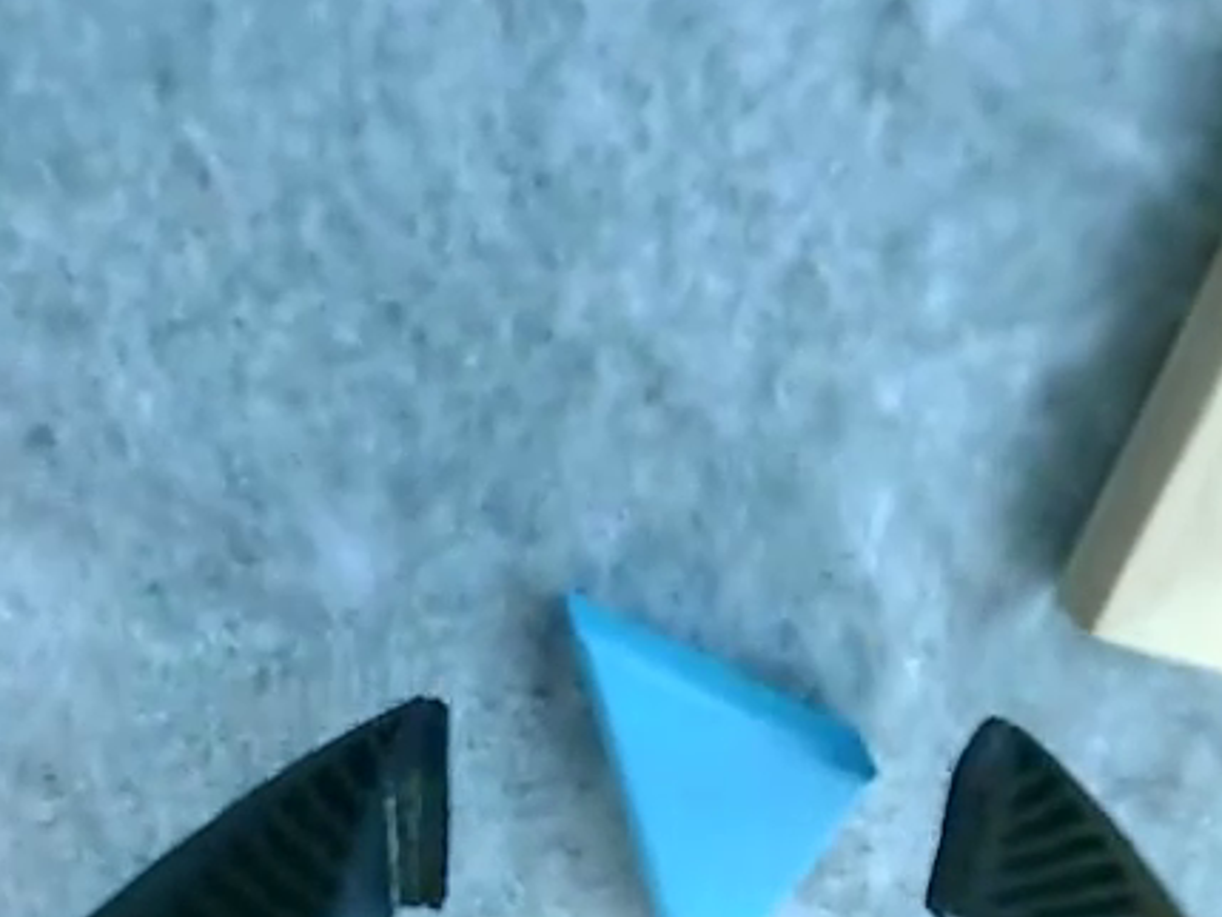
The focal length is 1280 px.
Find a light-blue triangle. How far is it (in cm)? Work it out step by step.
Pixel: (744, 781)
Edge pixels: (627, 807), (859, 737)
Span in pixels = √((859 − 627)² + (807 − 737)²) = 242 px
Real span ≈ 2.4 cm
Distance from the camera = focal length × real span ÷ span in pixels = 1280 × 2.4 ÷ 242 = 12.7 cm
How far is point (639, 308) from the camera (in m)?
0.112
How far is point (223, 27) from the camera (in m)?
0.104
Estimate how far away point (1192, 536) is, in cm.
11.0
